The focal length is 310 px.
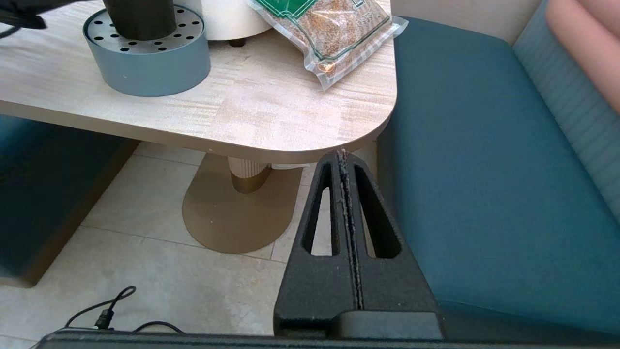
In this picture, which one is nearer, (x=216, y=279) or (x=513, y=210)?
(x=513, y=210)

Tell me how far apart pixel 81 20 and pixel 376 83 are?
40.7 centimetres

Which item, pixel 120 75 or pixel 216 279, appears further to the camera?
pixel 216 279

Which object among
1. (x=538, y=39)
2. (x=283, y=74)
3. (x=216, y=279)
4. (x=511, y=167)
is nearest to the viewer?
(x=283, y=74)

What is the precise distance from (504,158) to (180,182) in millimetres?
1034

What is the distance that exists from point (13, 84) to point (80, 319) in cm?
76.5

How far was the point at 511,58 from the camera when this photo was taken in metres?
1.12

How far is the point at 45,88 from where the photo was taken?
32.6 centimetres

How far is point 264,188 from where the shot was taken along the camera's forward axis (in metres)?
1.17

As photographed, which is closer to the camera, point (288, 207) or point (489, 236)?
point (489, 236)

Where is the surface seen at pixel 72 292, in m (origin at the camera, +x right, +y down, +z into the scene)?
(-0.677, 0.327, 0.874)

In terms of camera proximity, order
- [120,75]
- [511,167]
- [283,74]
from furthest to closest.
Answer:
[511,167]
[283,74]
[120,75]

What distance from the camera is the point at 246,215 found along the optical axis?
1.09m

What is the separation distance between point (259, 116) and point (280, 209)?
2.624ft

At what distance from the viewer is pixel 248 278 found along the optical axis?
3.106 ft

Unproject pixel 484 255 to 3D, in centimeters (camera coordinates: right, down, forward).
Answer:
(33.9, 15.6, 60.9)

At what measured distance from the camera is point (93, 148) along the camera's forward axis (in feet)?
3.14

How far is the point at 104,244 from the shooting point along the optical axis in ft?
3.16

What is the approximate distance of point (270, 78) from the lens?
1.259ft

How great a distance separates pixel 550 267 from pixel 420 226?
0.857ft

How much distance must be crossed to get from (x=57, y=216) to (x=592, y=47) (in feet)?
5.00

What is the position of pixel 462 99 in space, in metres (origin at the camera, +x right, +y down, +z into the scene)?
(0.453, -0.233, 0.932)

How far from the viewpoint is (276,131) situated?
32.5 centimetres
